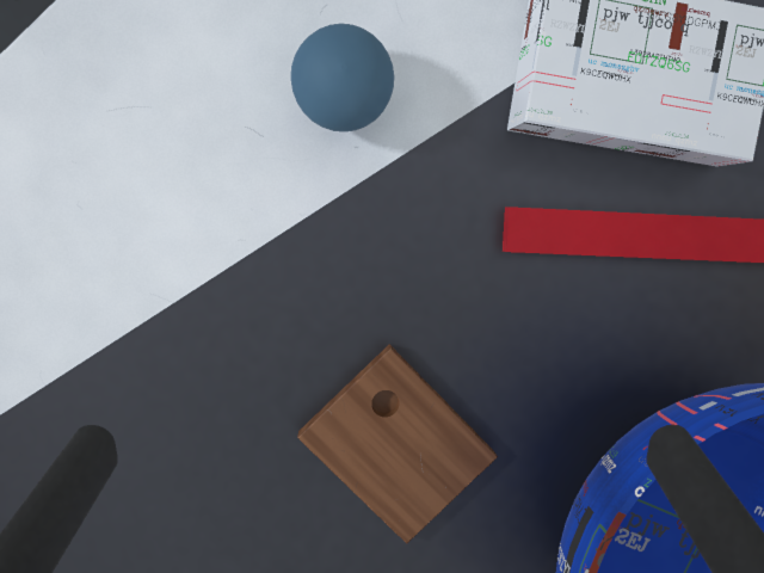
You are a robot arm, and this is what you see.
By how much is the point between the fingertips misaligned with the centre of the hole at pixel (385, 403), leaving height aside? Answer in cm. 3.3 centimetres
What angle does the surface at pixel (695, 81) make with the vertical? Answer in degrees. 90 degrees
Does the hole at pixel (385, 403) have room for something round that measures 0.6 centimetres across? yes
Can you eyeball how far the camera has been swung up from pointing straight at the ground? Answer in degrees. 7 degrees
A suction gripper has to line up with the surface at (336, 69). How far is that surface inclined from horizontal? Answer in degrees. 9 degrees
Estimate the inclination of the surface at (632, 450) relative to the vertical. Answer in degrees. 8 degrees
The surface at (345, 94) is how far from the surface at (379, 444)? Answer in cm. 14.4 centimetres
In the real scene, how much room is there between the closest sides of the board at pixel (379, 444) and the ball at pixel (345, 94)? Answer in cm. 9.0 centimetres
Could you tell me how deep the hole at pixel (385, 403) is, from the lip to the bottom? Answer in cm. 0.6 centimetres
